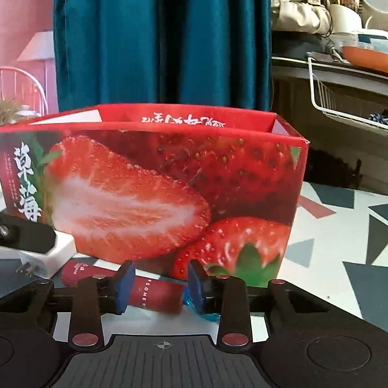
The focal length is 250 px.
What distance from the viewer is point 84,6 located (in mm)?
395

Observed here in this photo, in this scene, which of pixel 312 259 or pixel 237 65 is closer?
pixel 312 259

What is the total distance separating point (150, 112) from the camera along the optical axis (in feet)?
1.28

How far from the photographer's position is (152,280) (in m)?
0.18

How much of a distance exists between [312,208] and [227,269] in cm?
23.0

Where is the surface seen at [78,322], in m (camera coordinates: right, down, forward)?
(-0.031, 0.035, 0.058)

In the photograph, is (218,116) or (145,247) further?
(218,116)

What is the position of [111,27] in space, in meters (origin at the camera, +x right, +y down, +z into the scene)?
(-0.153, -0.336, 0.413)

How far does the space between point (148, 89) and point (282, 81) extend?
2.041 feet

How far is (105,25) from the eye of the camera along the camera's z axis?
1.344ft

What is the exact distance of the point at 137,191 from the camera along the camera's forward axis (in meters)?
0.19

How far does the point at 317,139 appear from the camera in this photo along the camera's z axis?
0.95m

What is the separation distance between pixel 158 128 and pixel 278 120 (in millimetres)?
207

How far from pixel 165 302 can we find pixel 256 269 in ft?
0.24

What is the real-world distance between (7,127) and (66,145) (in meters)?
0.09

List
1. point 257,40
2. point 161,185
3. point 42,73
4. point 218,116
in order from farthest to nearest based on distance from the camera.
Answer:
point 42,73
point 257,40
point 218,116
point 161,185

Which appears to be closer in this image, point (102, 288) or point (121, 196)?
point (102, 288)

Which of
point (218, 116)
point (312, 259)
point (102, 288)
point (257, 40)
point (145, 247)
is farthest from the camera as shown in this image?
point (257, 40)

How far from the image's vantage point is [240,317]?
0.07 meters

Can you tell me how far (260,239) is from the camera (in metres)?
0.18

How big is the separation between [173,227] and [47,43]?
3.235 ft

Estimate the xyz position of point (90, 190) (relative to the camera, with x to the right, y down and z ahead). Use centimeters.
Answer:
(-8.5, -0.3, 19.9)

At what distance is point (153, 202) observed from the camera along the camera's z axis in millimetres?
187
